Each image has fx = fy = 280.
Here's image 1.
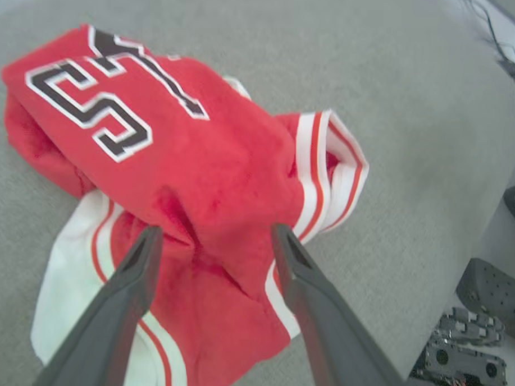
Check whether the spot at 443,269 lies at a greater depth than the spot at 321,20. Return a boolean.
false

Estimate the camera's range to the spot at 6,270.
14.5 cm or so.

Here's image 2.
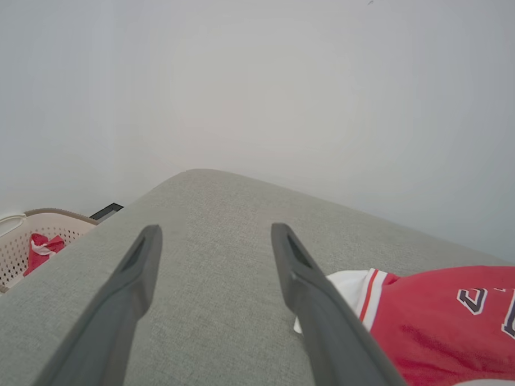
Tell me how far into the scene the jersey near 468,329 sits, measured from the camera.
Maybe 24.4 cm.

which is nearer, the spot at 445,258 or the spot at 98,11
The spot at 445,258.

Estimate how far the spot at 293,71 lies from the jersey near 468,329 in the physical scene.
Around 51.3 cm, point to point.

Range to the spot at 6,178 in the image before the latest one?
Somewhere near 16.0 cm.

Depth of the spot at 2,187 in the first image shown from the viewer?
Around 15.8 cm.

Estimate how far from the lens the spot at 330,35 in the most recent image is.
It's roughly 54.3 cm from the lens.

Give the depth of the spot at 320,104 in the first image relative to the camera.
Looks like 25.8 cm.

